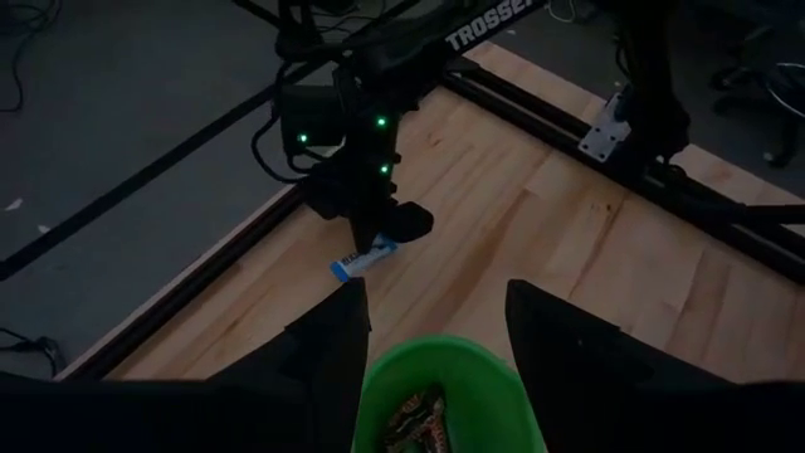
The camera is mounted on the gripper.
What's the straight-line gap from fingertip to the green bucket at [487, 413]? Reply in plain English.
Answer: Estimated at 34.8 centimetres.
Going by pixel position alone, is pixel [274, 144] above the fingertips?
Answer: Yes.
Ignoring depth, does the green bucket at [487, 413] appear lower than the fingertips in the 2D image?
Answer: Yes.
